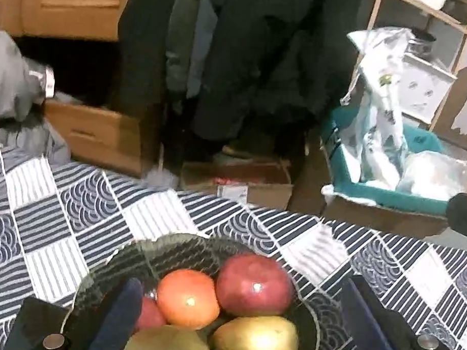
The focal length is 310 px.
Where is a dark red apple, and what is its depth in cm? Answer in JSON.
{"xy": [254, 284], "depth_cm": 27.3}
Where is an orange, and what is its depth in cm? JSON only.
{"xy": [188, 298], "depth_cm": 28.1}
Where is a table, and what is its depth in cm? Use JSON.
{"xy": [435, 288], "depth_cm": 39.5}
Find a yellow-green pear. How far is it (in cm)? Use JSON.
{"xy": [256, 342], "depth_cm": 25.4}
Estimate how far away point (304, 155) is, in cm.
77.7
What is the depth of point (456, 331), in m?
0.352
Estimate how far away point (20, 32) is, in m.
0.605
